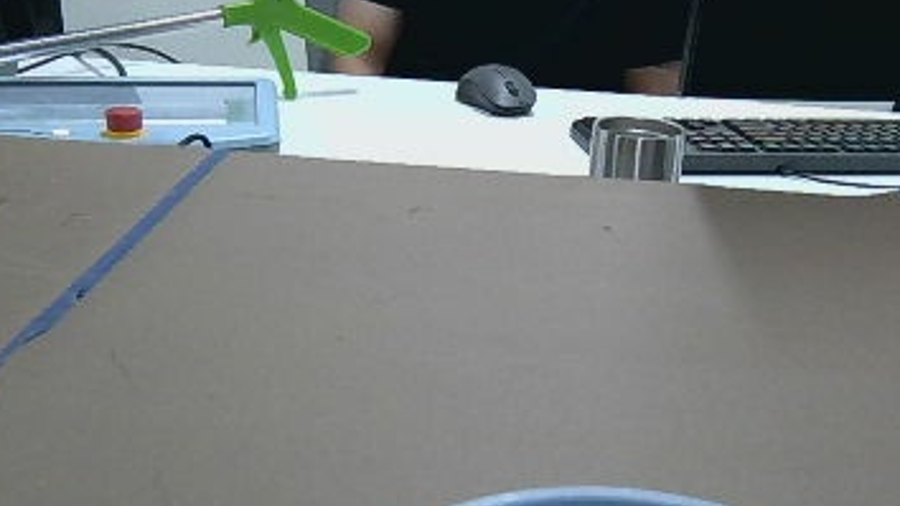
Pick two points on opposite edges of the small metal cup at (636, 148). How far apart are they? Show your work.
Actual size ~ 5.5 cm
Opposite edges: (591, 148), (682, 148)
Size in pixels = 682 - 591 = 91 px
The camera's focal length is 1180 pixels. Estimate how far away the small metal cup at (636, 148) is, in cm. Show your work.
Distance = focal length * actual size / size in pixels = 1180 * 5.5 / 91 = 71.3 cm
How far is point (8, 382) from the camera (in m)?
0.413
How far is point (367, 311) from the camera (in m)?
0.493
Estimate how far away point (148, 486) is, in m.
0.358
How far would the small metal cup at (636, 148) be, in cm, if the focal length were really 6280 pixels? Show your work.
Distance = focal length * actual size / size in pixels = 6280 * 5.5 / 91 = 379.6 cm
